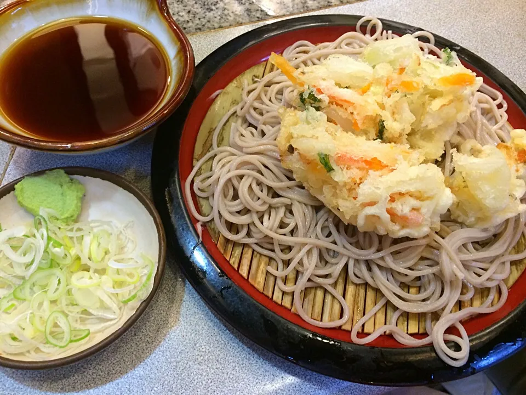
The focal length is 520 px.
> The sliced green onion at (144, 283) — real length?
2.3 centimetres
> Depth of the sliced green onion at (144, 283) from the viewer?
23.7 centimetres
